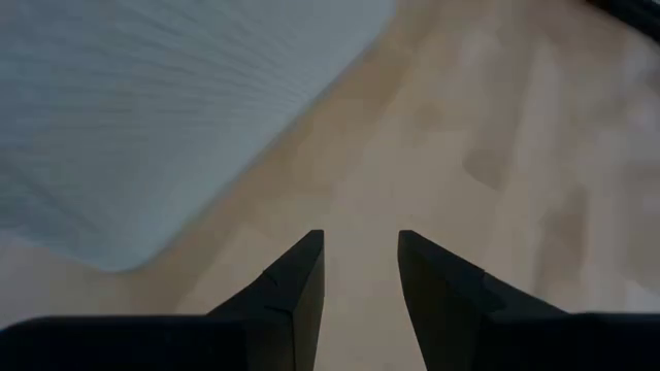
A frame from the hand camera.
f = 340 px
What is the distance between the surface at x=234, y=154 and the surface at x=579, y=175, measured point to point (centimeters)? 34.0
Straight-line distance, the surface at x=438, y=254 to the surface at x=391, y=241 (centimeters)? 16.5
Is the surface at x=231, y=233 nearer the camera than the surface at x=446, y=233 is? Yes
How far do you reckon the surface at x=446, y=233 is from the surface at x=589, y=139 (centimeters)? 24.6
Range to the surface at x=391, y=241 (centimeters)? 25.0
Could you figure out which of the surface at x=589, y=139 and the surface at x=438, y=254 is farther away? surface at x=589, y=139
